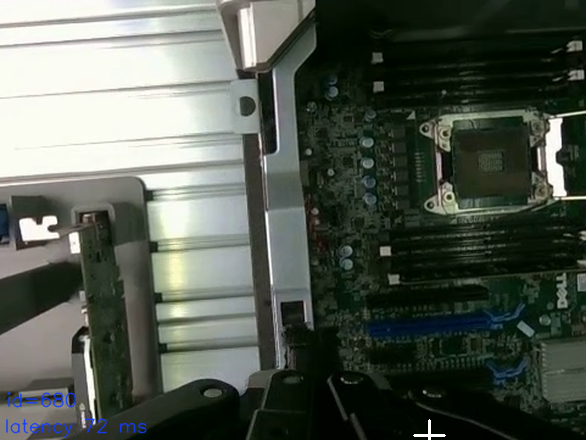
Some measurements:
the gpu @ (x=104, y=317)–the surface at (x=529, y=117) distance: 33.0 cm
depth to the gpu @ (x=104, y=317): 31.2 cm
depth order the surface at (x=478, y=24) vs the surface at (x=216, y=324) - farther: the surface at (x=216, y=324)
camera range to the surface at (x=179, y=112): 36.3 cm
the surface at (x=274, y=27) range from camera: 20.0 cm
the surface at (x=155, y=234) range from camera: 36.9 cm
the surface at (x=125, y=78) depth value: 36.0 cm
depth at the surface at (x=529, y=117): 35.2 cm
